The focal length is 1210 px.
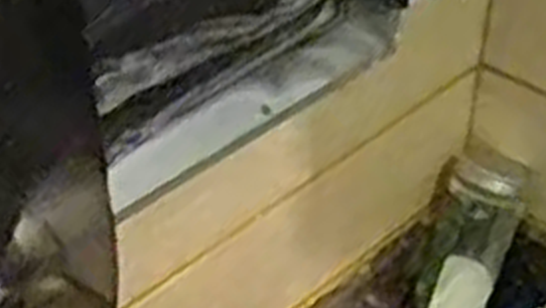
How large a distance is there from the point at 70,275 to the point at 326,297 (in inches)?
14.44

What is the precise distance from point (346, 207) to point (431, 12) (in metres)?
0.171

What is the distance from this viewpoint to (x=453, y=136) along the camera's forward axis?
3.186 feet

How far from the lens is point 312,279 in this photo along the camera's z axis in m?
1.000

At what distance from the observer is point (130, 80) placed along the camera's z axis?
0.613 m

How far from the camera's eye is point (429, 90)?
95.9 cm

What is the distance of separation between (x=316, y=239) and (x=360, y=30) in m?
0.267

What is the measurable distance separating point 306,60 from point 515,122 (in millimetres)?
276

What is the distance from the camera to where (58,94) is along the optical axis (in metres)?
0.529

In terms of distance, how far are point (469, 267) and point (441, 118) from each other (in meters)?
0.127

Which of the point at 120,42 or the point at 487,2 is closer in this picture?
the point at 120,42

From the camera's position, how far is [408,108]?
3.162ft

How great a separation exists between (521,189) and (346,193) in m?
0.136

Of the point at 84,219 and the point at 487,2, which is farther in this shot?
the point at 487,2

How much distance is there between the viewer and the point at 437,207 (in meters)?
0.988

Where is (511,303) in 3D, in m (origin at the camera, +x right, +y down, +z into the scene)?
(0.187, 0.117, 0.979)

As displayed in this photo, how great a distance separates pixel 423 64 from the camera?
3.126 ft

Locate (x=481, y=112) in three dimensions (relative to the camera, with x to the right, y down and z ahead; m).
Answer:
(0.162, -0.033, 0.958)

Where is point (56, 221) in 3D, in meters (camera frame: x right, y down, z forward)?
(-0.103, 0.032, 0.576)

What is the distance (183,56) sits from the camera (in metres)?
0.626
